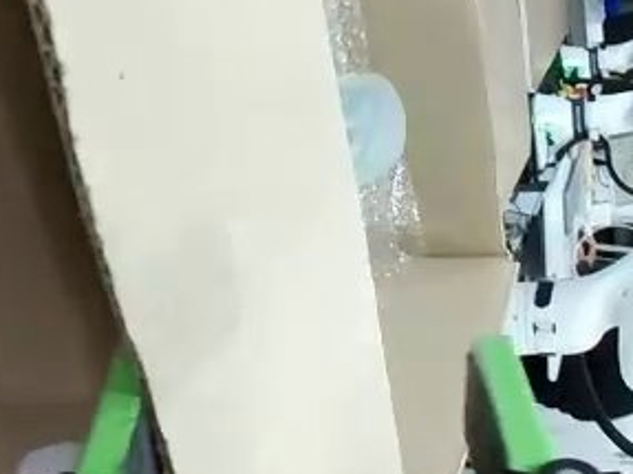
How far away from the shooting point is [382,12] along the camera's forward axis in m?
0.467

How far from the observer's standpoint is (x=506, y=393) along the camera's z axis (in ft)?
0.437

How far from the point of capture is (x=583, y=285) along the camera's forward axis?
117.1 cm

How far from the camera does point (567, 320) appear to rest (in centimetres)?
115.5

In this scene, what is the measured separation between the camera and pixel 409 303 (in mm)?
502

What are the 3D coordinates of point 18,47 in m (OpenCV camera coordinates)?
(-0.099, -0.062, 0.249)

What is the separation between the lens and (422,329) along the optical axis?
0.475 meters

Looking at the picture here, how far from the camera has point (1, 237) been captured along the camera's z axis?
24.5cm

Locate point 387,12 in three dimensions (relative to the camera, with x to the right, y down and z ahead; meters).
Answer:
(0.043, -0.135, 0.469)

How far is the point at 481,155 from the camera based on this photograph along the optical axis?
0.534 meters

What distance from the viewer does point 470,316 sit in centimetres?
47.6

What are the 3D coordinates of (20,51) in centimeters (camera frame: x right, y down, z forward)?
(-9.9, -6.1, 25.0)
